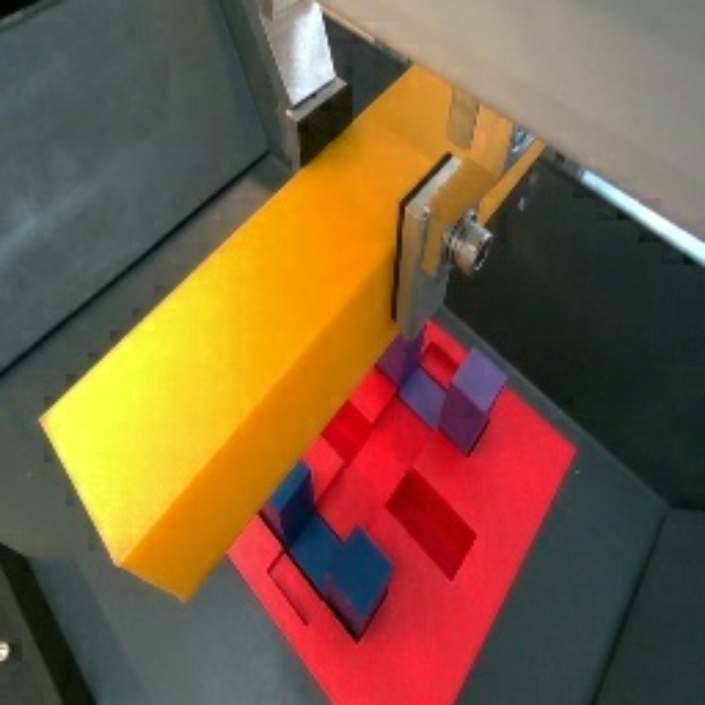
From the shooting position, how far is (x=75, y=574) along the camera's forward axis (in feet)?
1.17

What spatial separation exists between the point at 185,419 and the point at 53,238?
45.9cm

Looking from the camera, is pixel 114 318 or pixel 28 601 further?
pixel 114 318

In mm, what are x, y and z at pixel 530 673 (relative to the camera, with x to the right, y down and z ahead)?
(143, 186, 328)

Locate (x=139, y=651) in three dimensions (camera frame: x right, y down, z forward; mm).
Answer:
(-161, 176, 333)

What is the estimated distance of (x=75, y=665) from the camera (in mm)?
326

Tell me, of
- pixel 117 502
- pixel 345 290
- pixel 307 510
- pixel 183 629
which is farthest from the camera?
pixel 183 629

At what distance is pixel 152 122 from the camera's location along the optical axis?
1.631 ft

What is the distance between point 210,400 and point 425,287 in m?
0.06

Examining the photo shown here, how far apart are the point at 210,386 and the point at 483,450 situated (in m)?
0.29

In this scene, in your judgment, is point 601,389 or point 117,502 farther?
point 601,389

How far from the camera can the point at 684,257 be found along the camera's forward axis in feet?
0.91

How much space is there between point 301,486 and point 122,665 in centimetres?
19.1

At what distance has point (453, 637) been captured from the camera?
11.38 inches

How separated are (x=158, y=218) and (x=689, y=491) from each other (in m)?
0.57

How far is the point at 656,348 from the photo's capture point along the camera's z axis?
0.32 metres

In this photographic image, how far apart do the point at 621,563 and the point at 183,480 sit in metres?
0.40

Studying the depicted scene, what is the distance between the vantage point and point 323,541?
1.069ft

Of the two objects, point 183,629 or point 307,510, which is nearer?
point 307,510

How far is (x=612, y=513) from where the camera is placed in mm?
380

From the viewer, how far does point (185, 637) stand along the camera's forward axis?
337 mm

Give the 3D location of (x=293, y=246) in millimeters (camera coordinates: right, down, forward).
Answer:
(-14, -22, 119)

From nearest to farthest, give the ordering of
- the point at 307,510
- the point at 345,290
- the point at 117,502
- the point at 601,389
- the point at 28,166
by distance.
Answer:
the point at 117,502 → the point at 345,290 → the point at 307,510 → the point at 601,389 → the point at 28,166
